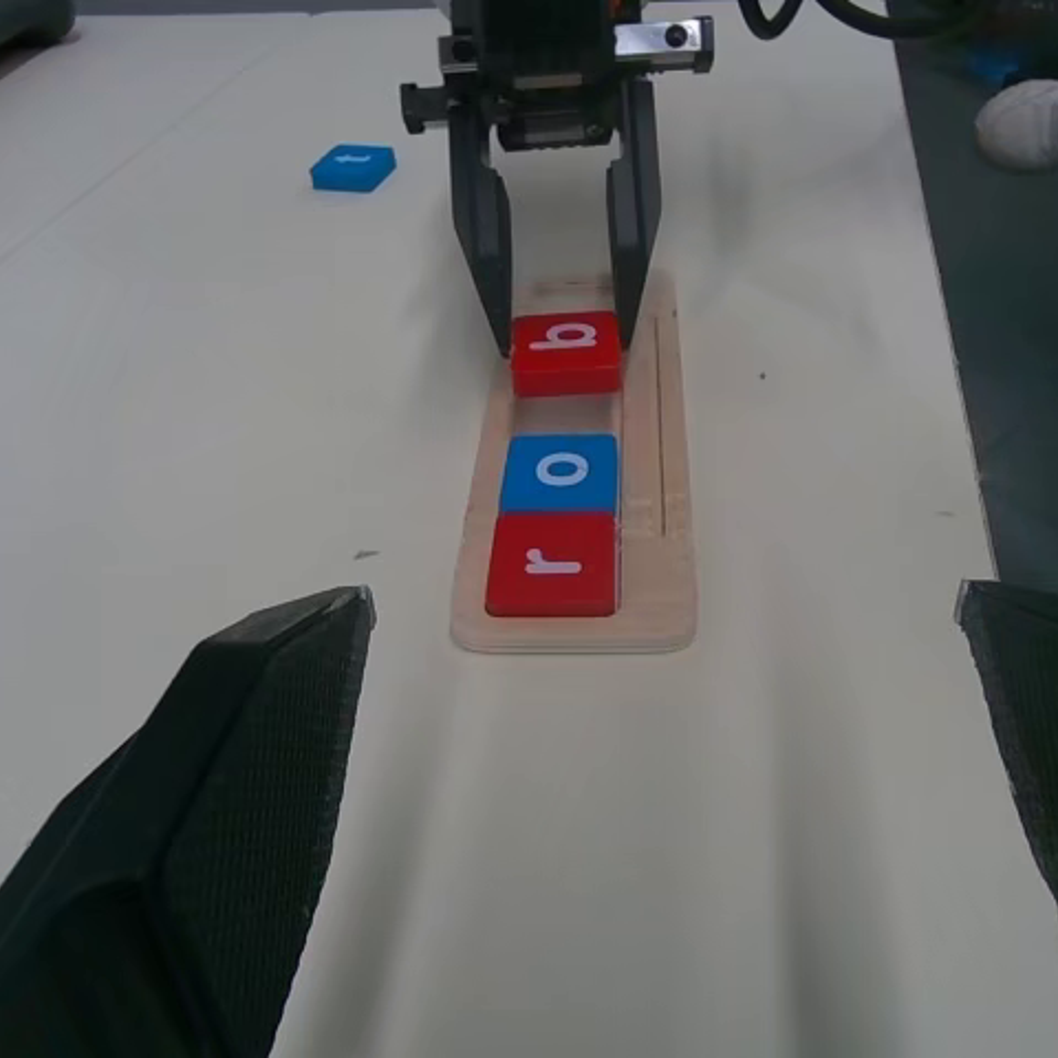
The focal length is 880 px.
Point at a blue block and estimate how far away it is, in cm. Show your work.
Location: (349, 166)
Edges: (311, 168), (395, 168)
Size in the image = 395 − 311 = 84 px
True size ≈ 3.7 cm
Depth = focal length × true size / size in the image = 880 × 3.7 / 84 = 38.8 cm
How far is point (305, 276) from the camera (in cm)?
33.8
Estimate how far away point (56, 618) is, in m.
0.223
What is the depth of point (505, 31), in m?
0.241
